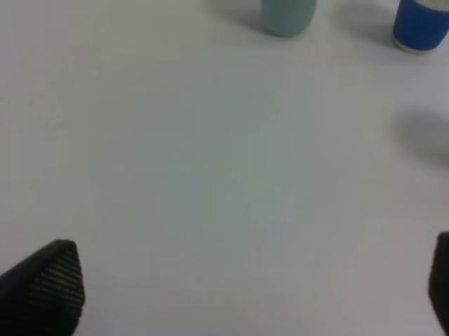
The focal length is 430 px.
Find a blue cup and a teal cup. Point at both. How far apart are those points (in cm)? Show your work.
Blue cup: pixel (422, 26), depth ≈ 41.2 cm
Teal cup: pixel (287, 15), depth ≈ 43.8 cm
Offset across the image ≈ 12.7 cm
Depth offset = 43.8 - 41.2 = 2.6 cm
Distance = √(offset across the image² + depth offset²) = √(12.7² + 2.6²) = 13.0 cm
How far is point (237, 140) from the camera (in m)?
0.380
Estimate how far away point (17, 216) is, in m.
0.328
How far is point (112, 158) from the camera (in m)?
0.366
